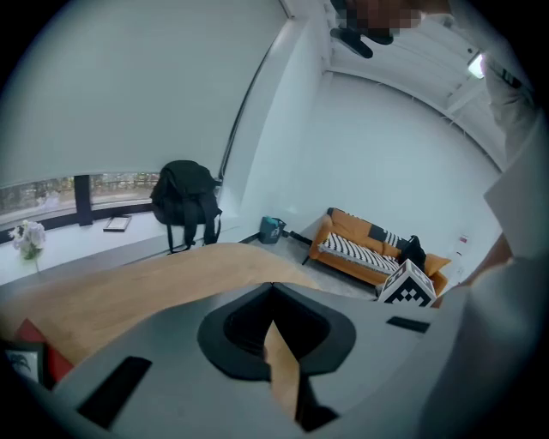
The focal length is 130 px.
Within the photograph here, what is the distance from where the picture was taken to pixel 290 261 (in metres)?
1.332

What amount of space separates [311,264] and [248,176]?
1.134m

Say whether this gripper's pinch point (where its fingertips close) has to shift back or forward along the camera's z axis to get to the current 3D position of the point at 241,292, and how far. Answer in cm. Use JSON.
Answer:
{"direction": "back", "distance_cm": 2.5}

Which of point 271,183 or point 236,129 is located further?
point 271,183

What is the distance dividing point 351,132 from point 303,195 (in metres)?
1.088

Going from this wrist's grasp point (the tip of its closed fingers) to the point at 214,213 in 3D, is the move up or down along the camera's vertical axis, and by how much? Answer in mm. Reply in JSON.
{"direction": "up", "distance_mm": 104}

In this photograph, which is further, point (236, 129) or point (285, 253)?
point (285, 253)

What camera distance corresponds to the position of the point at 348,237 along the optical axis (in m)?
1.347

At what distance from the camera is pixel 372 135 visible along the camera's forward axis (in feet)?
4.040

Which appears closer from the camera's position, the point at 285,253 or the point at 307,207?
the point at 285,253

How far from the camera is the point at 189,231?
600 mm

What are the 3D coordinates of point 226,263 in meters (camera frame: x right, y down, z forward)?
(-0.145, 0.135, 0.390)

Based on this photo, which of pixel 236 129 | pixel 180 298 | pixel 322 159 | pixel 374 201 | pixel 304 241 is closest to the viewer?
pixel 180 298

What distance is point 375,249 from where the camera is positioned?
4.122 ft

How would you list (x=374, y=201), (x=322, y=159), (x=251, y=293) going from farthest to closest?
(x=322, y=159)
(x=374, y=201)
(x=251, y=293)

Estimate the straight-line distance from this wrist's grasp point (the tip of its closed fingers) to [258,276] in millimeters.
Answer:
301

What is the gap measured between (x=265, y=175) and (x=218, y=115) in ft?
1.987

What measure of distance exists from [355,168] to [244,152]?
1381 millimetres

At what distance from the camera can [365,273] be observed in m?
1.020

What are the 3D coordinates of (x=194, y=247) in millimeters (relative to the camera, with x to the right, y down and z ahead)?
(-446, 151, 678)

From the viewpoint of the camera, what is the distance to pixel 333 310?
60 mm

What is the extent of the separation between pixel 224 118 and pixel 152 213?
2.548 ft

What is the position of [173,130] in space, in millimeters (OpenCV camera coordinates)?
(-510, -475, 497)

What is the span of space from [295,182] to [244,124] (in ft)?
3.557

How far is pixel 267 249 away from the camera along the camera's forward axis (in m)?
1.420

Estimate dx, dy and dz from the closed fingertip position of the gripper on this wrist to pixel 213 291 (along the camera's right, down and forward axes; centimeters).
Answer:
(-15.1, 11.9, 17.2)

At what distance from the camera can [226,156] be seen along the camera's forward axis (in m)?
0.934
